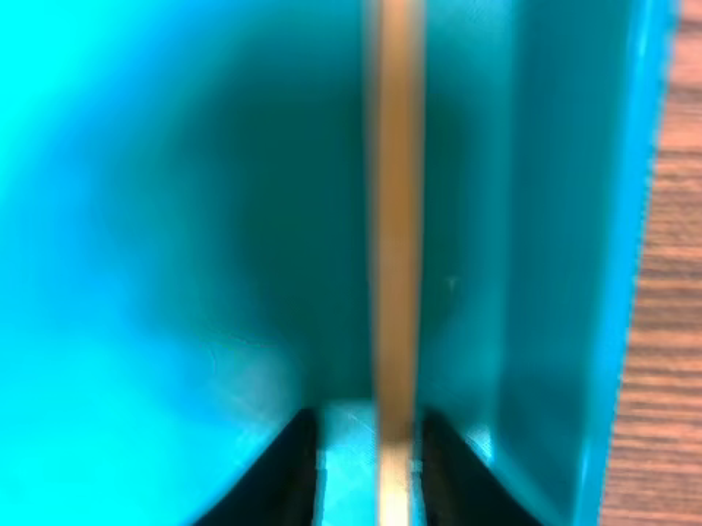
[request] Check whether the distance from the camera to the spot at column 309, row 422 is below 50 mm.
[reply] No.
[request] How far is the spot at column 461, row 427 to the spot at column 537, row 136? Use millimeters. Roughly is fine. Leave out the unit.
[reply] 58
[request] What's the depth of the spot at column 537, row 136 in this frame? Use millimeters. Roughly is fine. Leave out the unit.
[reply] 75
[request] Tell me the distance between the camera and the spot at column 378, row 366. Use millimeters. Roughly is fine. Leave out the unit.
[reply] 91
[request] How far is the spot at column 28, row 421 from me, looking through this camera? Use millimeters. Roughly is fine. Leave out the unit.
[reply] 101
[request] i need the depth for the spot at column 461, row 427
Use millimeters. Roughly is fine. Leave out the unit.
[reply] 95
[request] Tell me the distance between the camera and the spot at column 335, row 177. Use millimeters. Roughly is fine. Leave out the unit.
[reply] 82
